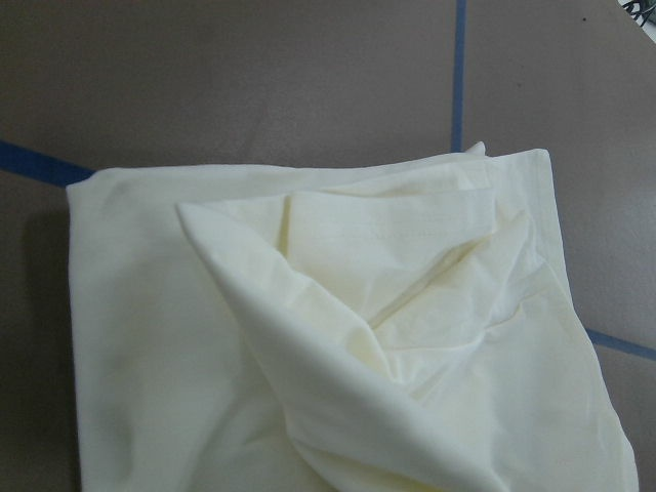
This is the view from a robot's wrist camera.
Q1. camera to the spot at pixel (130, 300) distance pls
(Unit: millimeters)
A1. Maybe 171 mm.

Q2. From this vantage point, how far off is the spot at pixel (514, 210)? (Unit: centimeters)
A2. The depth is 30.2 cm.

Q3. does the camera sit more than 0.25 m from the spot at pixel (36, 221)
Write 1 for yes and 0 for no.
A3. 0

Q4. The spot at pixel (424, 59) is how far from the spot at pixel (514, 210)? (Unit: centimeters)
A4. 11.5 cm or so.

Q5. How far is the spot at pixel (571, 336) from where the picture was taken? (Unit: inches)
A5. I'd estimate 12.9 in.

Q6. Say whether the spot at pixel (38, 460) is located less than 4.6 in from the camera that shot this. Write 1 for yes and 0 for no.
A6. 0

